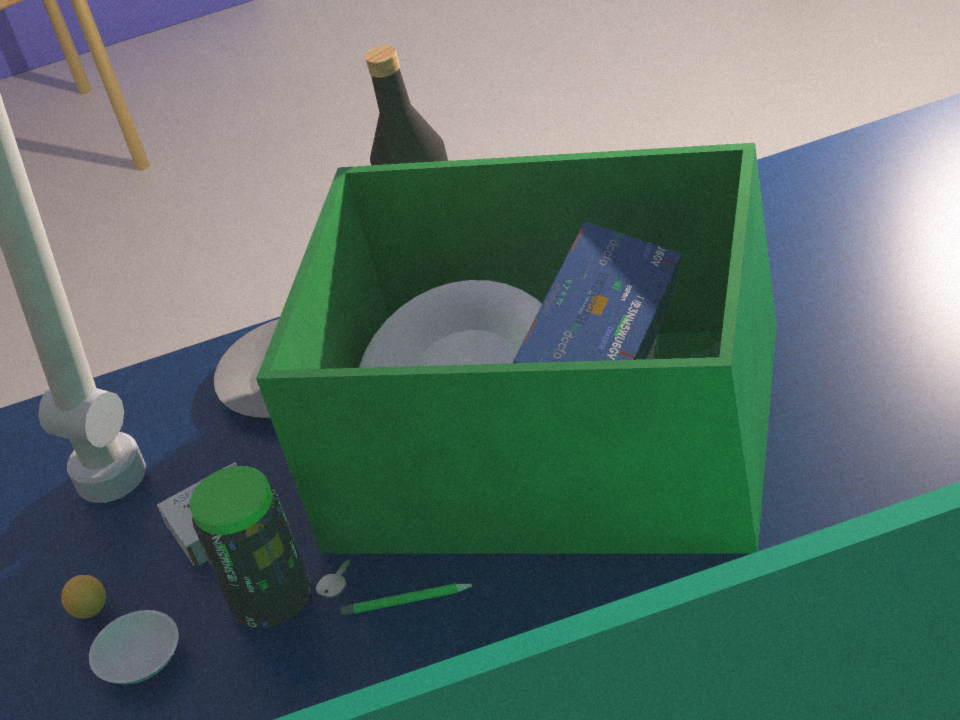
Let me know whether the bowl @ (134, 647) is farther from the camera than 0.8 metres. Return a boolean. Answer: True
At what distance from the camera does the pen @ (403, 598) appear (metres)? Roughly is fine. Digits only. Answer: 1.6
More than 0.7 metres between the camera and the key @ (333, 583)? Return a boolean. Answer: True
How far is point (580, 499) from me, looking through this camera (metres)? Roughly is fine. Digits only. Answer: 1.5
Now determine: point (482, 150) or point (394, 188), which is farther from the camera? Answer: point (482, 150)
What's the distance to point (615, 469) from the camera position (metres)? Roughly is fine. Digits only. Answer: 1.5
